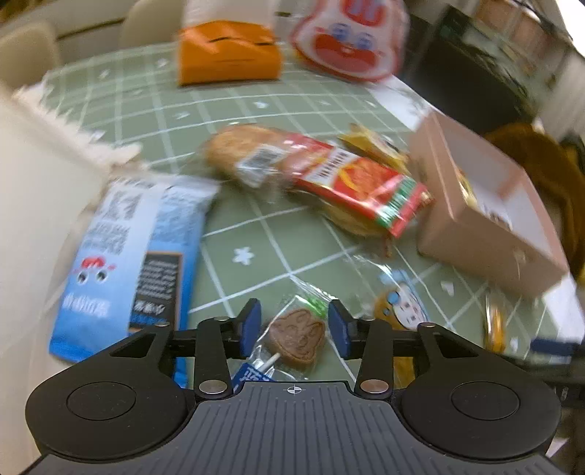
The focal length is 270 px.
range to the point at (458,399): 49 mm
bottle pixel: can't see any bottle
